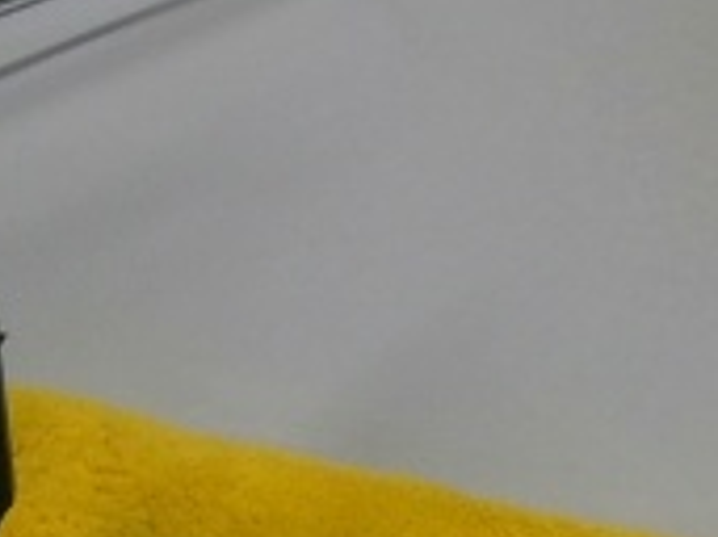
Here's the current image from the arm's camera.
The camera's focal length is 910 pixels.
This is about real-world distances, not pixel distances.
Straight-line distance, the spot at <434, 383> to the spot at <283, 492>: 0.037 metres.
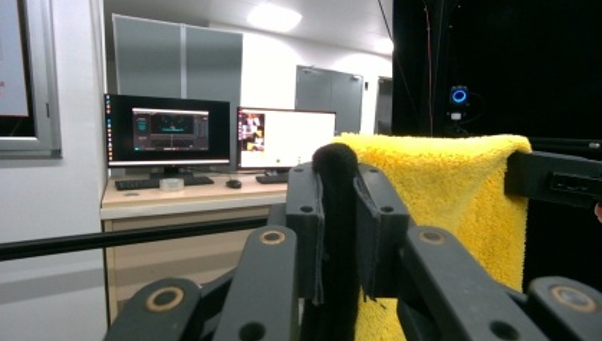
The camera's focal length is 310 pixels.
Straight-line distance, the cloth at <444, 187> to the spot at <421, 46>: 1.482 metres.
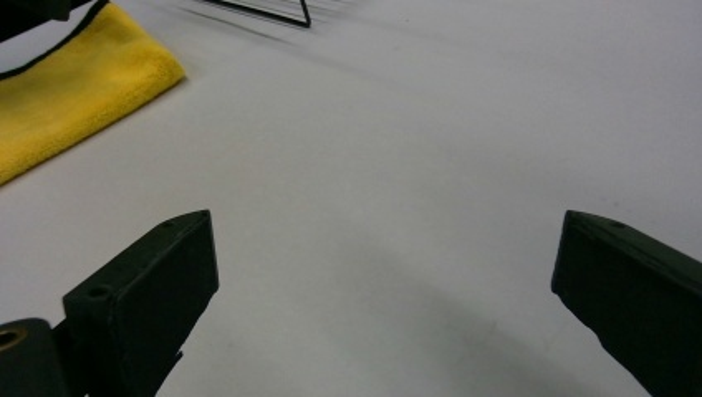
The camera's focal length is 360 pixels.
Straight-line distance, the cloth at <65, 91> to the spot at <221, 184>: 0.197 metres.
